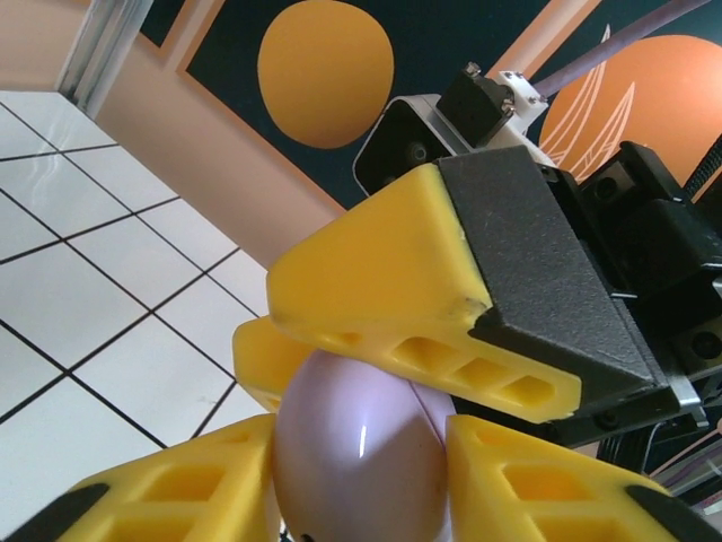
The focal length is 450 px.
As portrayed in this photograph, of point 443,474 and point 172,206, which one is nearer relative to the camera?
point 443,474

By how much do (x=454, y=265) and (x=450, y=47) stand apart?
537 millimetres

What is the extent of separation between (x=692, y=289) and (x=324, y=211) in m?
0.549

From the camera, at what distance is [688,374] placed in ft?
0.335

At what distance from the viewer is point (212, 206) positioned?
25.55 inches

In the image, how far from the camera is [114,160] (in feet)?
1.747

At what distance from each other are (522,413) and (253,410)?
0.354 meters

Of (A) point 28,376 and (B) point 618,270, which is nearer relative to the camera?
(B) point 618,270

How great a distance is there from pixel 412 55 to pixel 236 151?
266 millimetres

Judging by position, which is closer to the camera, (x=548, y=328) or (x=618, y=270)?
(x=548, y=328)

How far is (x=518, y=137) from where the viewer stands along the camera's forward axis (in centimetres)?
15.8

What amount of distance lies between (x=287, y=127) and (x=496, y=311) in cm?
57.7

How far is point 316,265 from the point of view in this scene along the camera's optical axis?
84 mm

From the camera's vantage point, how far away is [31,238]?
14.74 inches

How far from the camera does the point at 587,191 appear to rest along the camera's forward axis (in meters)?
0.125

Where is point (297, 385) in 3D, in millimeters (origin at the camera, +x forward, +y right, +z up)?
(85, -12, -21)

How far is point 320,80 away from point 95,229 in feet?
1.060

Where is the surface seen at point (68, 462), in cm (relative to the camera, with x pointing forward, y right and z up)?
(27.6, -18.2, -11.8)

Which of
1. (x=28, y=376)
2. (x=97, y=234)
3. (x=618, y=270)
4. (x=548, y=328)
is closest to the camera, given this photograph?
(x=548, y=328)

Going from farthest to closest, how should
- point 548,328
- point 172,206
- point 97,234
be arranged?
point 172,206, point 97,234, point 548,328

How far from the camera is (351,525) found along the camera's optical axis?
0.243 ft

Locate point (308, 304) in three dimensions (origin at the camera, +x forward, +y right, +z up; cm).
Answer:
(8.1, -0.9, -0.6)

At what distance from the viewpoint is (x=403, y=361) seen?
8.5cm
